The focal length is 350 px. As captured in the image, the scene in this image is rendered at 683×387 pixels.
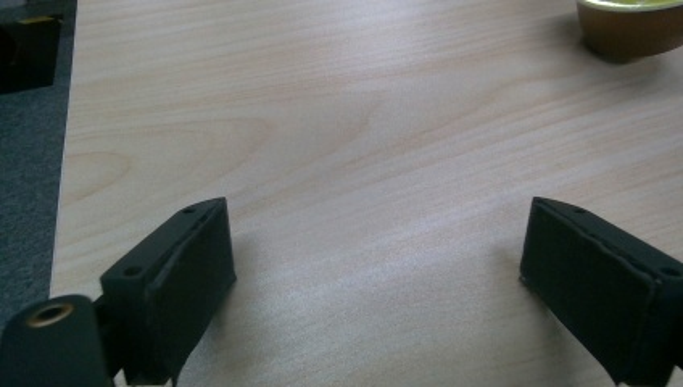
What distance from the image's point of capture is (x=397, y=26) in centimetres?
15.2

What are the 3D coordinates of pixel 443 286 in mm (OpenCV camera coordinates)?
(29, 26, 100)

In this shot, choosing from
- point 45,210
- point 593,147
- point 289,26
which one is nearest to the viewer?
point 593,147

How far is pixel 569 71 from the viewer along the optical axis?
0.139 metres

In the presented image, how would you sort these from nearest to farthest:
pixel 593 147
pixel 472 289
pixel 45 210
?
pixel 472 289 < pixel 593 147 < pixel 45 210

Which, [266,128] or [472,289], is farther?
[266,128]

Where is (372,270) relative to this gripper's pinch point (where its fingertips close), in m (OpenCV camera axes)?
(-0.001, 0.015, -0.012)

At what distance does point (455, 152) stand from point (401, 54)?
5.1 cm

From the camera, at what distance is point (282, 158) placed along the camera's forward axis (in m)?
0.120

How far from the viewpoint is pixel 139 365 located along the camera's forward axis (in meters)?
0.060

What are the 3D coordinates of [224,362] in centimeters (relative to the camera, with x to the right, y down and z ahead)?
(-3.1, 4.4, 9.1)

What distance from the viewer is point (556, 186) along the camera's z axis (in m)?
0.115

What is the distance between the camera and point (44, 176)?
2.761 feet

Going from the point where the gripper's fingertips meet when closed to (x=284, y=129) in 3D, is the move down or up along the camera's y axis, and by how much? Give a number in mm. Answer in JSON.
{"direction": "up", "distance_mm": 30}

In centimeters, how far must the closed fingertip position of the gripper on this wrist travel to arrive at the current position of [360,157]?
2.1

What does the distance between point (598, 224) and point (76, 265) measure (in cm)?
13.6

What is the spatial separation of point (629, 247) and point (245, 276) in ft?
0.295

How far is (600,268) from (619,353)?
0.050ft

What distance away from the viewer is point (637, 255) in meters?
0.062

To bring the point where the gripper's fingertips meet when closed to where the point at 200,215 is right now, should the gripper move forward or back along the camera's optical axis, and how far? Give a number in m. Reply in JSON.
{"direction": "back", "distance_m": 0.036}

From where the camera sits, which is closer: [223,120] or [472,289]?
[472,289]

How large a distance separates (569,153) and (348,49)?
9.3cm

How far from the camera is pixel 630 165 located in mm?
119

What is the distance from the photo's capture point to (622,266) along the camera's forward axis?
0.061 metres

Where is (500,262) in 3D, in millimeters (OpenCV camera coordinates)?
(47, 20, 103)

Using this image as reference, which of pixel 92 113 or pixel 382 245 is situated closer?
pixel 382 245

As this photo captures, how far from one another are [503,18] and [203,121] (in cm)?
13.6
